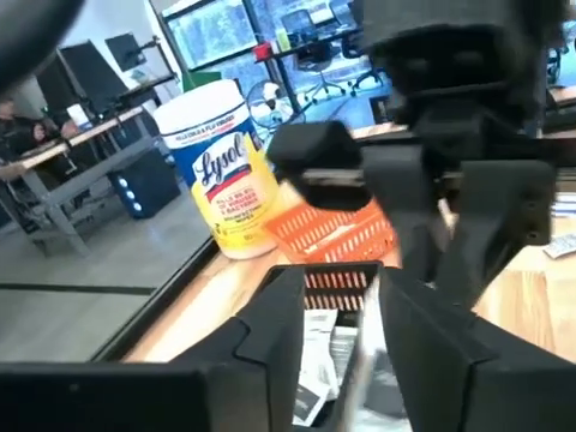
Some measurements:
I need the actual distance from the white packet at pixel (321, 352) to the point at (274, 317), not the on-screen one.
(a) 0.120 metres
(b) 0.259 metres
b
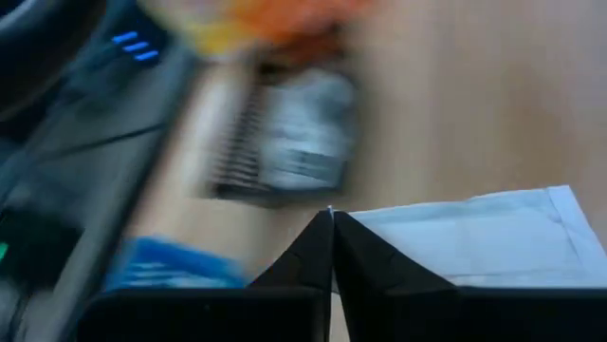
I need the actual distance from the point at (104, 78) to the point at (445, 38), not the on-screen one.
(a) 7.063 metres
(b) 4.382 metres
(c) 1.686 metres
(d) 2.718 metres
d
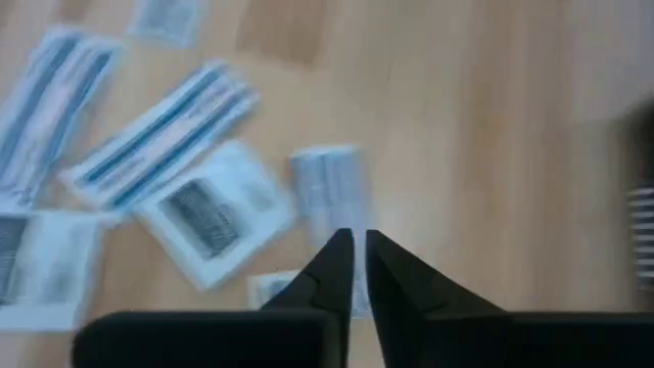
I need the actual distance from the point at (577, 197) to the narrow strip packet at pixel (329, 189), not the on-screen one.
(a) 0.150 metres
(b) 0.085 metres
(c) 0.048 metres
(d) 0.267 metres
a
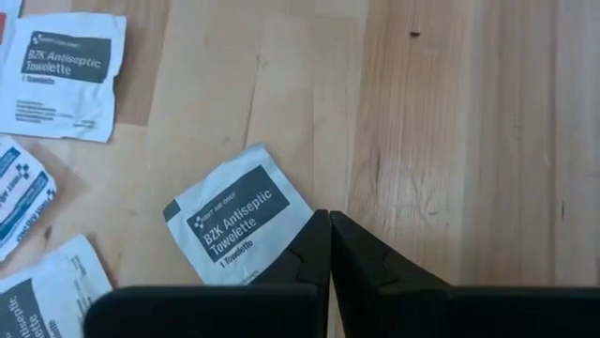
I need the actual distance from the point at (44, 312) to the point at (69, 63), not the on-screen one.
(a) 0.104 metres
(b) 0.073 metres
a
